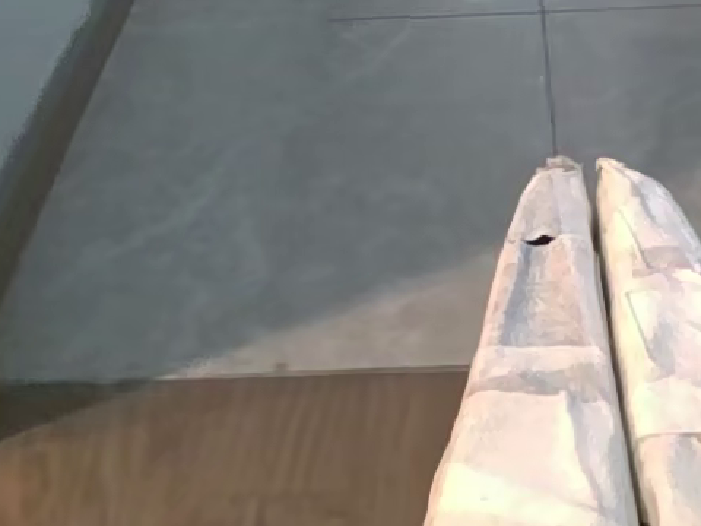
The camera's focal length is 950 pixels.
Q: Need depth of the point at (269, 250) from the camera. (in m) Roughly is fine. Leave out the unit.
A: 1.1
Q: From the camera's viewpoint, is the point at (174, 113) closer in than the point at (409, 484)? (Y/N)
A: N.
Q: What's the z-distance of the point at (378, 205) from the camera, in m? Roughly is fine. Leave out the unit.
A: 1.1
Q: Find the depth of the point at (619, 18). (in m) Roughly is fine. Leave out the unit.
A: 1.3
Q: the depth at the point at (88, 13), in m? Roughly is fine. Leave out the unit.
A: 1.4
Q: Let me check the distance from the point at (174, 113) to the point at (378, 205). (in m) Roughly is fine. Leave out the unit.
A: 0.3
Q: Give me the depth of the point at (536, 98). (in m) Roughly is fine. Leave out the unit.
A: 1.2
